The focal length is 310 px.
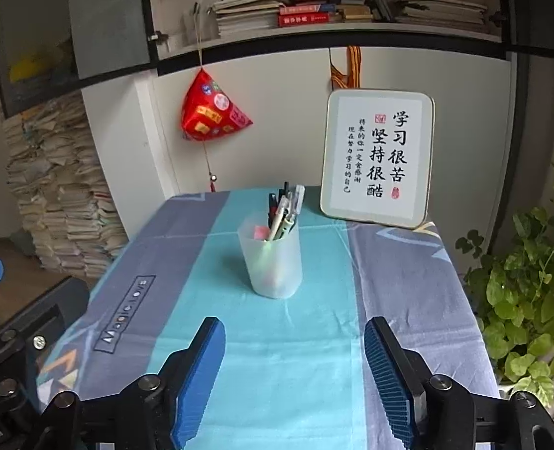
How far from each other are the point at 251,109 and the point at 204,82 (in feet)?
0.509

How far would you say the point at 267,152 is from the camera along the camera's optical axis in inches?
34.55

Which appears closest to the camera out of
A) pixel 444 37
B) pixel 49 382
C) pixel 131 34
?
pixel 49 382

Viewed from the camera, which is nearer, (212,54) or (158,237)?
(158,237)

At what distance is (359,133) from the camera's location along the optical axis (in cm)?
51.4

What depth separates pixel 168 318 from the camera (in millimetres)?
391

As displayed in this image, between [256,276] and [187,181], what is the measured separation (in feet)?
2.221

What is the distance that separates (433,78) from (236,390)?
0.825 m

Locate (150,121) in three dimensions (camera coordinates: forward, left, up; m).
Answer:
(0.852, 0.391, 0.322)

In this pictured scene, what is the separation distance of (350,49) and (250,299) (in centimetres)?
65.9

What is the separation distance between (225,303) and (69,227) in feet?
4.209

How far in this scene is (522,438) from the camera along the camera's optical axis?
41 mm

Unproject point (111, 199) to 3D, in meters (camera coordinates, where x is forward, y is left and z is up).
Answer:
(1.125, 0.680, 0.110)

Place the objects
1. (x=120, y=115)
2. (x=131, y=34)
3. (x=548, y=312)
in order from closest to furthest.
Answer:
(x=548, y=312)
(x=131, y=34)
(x=120, y=115)

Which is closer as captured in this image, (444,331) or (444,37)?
(444,331)

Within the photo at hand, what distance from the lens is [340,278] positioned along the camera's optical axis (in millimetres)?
419

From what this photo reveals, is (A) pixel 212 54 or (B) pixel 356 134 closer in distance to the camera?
(B) pixel 356 134

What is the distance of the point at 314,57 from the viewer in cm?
71.4

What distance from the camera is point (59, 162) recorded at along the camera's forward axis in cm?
107.0

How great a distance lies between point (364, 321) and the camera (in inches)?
13.61

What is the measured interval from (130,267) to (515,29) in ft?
3.613

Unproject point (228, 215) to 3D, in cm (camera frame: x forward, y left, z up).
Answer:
(62.4, 10.0, 2.0)

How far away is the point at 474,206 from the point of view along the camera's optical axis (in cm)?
83.8
